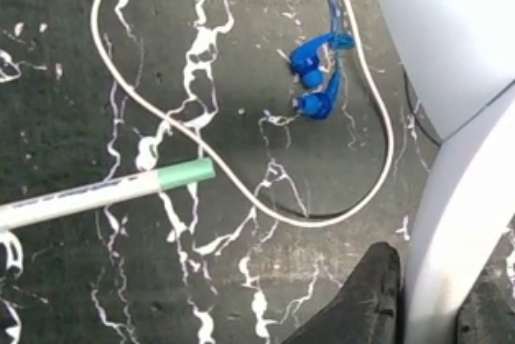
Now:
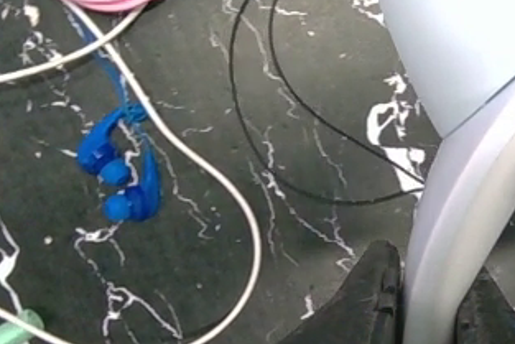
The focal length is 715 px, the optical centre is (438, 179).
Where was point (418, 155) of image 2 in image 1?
hidden
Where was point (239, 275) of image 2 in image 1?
[365, 185]
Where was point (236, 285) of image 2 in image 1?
[359, 191]
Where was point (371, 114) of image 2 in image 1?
hidden
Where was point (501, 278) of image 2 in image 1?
out of view
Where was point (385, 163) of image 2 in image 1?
hidden
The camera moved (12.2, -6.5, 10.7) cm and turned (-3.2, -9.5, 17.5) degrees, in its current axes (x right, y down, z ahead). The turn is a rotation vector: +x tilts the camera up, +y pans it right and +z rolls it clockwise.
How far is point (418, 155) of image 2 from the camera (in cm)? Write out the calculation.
In image 1: hidden, so can't triangulate
Depth: about 35.2 cm
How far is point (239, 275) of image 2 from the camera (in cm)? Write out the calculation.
In image 1: (365, 185)
Lens distortion: small
With the camera's turn undone = (365, 185) rotated by (3.2, 9.5, -17.5) degrees = (481, 149)
Disparity in x = 481 - 239 = 242 px
Pixels from centre = 481 - 438 = 43 px
Depth = (focal length * move right - pixels from centre * move ahead) / disparity = (715 * 12.2 - 43 * 10.7) / 242 = (8723 - 460.1) / 242 = 8262.9 / 242 = 34.1 cm
